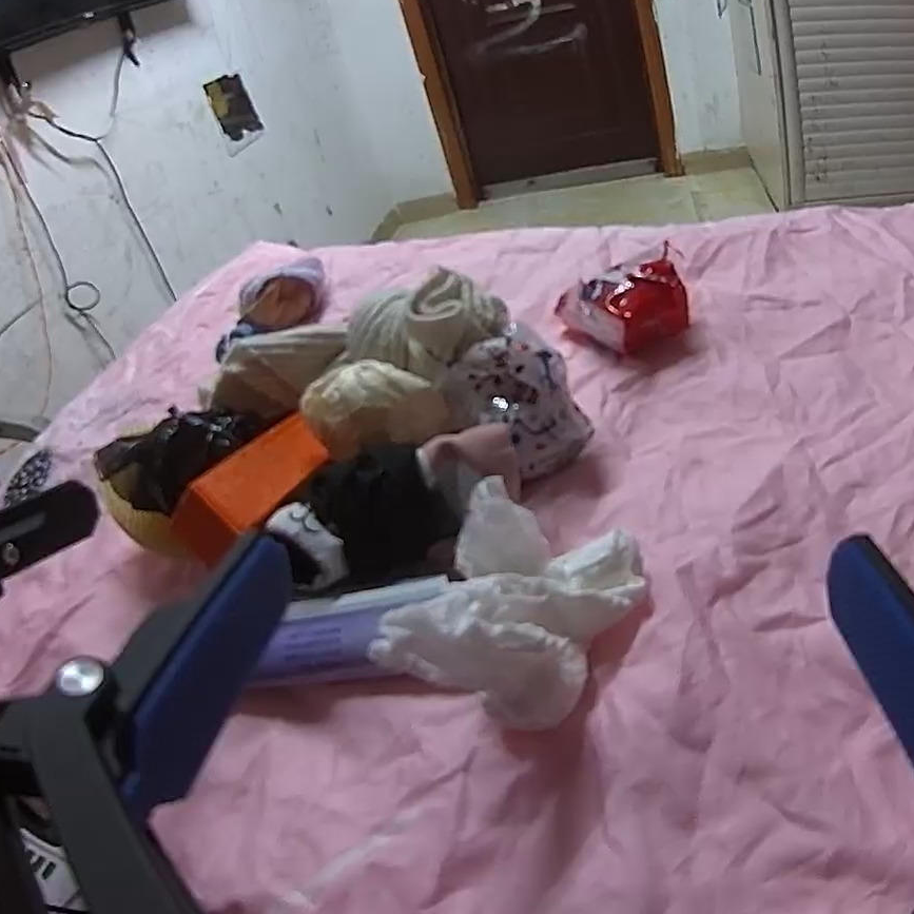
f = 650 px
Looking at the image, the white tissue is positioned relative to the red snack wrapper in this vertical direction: down.
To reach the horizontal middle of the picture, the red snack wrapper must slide left.
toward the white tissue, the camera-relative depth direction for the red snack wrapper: closer
